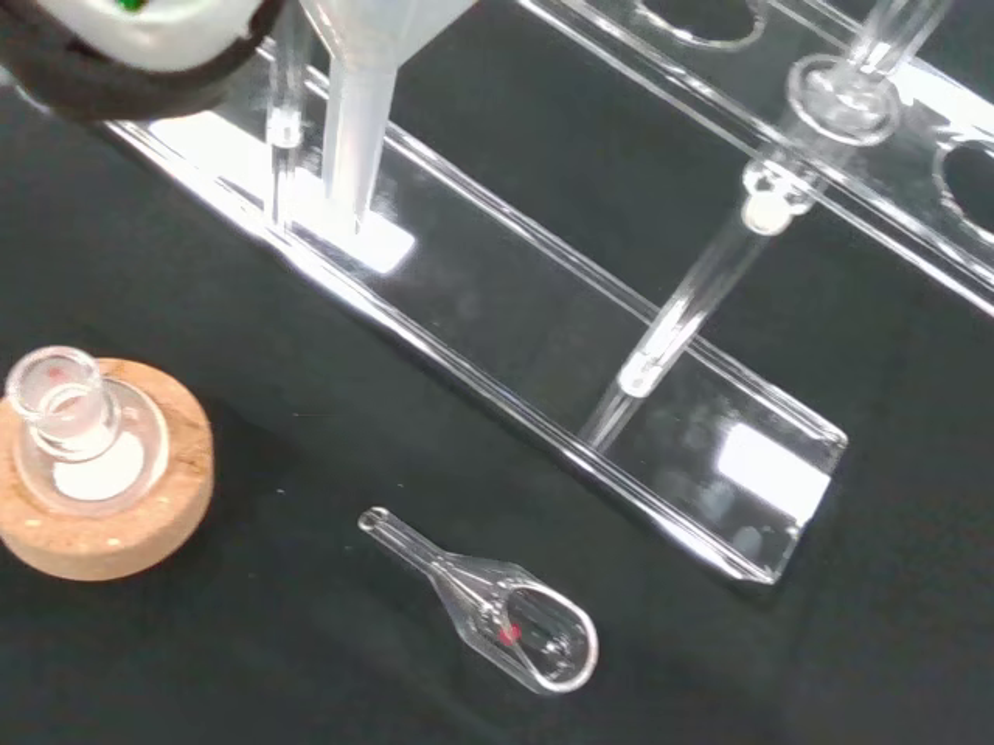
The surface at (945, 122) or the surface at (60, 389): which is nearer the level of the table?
The surface at (60, 389)
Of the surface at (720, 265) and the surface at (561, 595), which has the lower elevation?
The surface at (561, 595)
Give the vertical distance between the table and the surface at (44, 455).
41 mm
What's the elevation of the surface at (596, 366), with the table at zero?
0 mm
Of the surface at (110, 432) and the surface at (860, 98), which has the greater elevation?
The surface at (860, 98)
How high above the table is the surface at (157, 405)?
34 mm
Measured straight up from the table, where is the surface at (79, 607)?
0 mm
